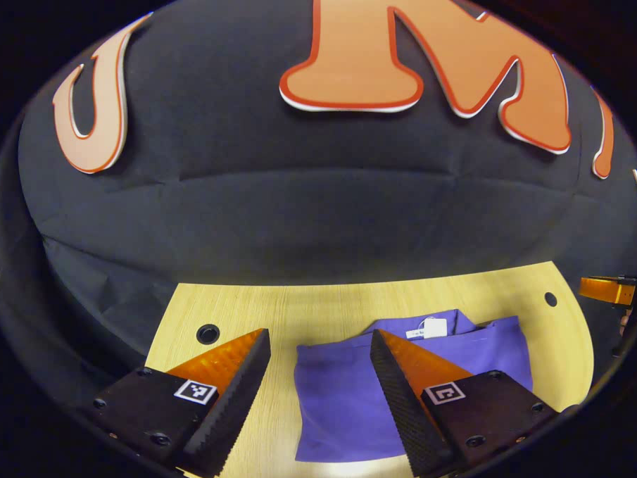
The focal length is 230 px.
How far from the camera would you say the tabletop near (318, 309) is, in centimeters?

about 42.3 centimeters

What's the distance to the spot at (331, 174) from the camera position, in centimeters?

about 24.9 centimeters

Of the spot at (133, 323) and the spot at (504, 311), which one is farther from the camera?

the spot at (133, 323)

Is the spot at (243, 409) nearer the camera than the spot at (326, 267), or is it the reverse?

the spot at (243, 409)

